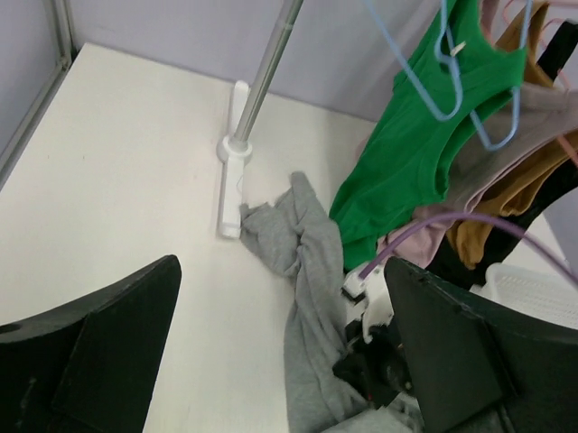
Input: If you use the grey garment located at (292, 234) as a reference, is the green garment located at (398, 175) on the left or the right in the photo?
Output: right
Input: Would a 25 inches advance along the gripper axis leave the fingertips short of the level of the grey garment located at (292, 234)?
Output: No
